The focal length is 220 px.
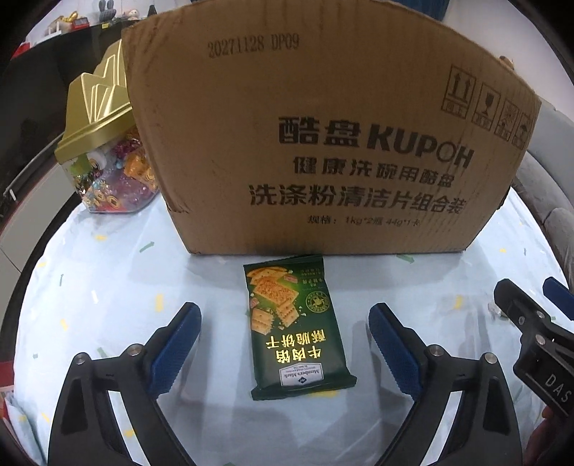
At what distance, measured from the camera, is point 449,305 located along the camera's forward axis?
4.80 inches

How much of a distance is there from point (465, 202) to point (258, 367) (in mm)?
155

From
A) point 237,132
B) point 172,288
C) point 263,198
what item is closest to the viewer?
point 237,132

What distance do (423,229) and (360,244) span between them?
4.6cm

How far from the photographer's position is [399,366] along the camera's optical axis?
0.229 ft

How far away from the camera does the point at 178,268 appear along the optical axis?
0.479 ft

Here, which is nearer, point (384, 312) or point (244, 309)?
point (384, 312)

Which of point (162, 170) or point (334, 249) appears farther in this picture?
point (334, 249)

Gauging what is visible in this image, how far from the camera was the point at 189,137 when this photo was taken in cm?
8.2

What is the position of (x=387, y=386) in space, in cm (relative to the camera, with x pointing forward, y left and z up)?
(9.4, -5.7, -7.9)

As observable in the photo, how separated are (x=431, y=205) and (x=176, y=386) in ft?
0.59

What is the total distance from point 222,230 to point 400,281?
0.406ft

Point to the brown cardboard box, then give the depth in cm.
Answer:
[323, 143], 8.6 cm

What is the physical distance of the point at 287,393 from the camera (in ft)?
0.29

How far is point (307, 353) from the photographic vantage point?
0.321 feet

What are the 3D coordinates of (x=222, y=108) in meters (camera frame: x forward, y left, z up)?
(0.073, 0.024, 0.053)

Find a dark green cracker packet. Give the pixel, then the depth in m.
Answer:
[292, 323], 0.109 m

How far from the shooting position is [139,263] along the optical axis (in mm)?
149

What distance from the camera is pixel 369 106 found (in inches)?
2.79
